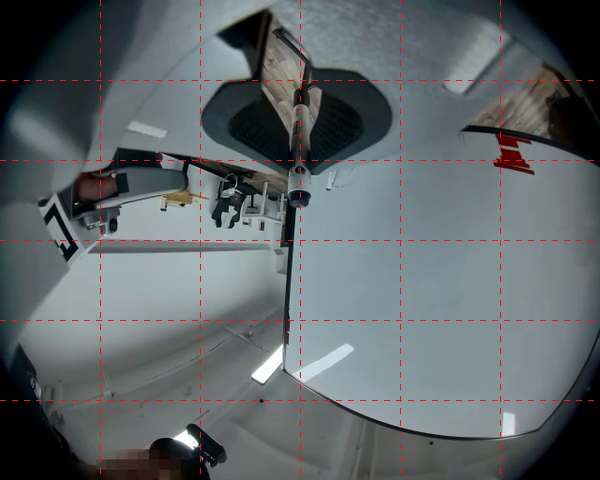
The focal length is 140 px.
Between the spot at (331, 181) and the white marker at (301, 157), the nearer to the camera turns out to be the white marker at (301, 157).
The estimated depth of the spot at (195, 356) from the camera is 1.66 metres.
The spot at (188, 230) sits 2.03 metres from the camera.
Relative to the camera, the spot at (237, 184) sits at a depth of 1.97 metres.
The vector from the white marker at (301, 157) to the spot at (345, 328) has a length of 0.42 metres.
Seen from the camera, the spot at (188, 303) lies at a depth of 1.98 metres.
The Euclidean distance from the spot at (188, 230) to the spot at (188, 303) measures 1.28 metres.
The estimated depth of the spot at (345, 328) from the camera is 0.36 metres.
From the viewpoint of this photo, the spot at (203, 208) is 2.24 metres away.
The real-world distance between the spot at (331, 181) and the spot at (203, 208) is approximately 2.66 metres.
